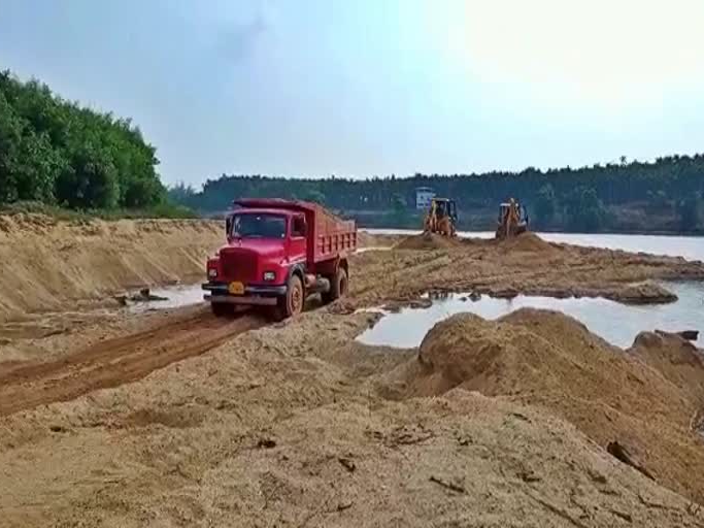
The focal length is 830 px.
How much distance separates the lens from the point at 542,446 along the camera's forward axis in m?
7.98

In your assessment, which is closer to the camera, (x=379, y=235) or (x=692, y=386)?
(x=692, y=386)

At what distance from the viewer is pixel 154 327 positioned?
1751 centimetres

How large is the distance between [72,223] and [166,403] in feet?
63.1

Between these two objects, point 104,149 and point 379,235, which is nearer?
point 104,149

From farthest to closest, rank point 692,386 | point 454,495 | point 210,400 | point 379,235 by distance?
1. point 379,235
2. point 692,386
3. point 210,400
4. point 454,495

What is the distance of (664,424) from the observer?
35.1ft

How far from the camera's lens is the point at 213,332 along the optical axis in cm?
1661

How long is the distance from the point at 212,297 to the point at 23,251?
824 centimetres

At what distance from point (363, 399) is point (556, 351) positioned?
300 centimetres

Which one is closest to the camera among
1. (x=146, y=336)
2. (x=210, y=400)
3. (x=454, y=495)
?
(x=454, y=495)

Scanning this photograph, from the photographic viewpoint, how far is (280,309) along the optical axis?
1829 centimetres

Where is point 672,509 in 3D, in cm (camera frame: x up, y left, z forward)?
(-214, -279, 718)

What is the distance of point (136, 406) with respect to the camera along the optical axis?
10.4 metres

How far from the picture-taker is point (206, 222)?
40311 millimetres

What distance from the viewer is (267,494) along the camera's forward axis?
700 centimetres

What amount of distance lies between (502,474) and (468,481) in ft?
1.39

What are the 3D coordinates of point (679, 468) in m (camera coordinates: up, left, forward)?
(-2.24, -3.58, 9.03)

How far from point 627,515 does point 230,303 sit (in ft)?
40.8

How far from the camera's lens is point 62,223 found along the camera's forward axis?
2760 cm

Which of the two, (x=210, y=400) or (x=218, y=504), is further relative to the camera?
(x=210, y=400)

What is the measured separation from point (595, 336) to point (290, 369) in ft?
17.1

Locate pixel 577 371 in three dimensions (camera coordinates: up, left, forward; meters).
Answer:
(-1.51, -3.16, 11.60)
